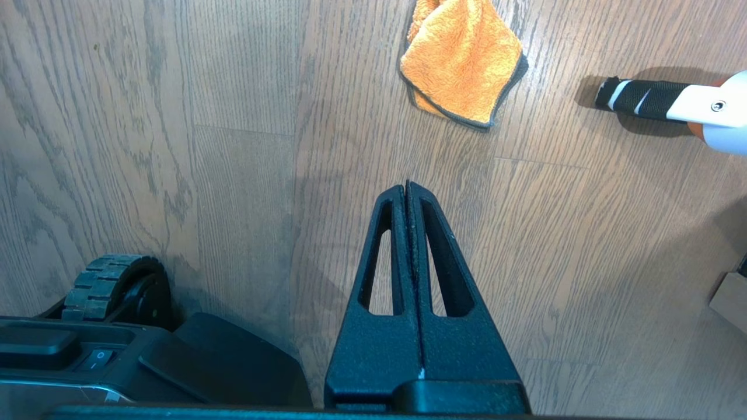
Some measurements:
### Suppose you stand behind the camera facing the same way. Which shoulder, right or left, is the ridged black wheel closer to?
left

### Which half of the photo could you skip when looking for the ridged black wheel, left or right?
right

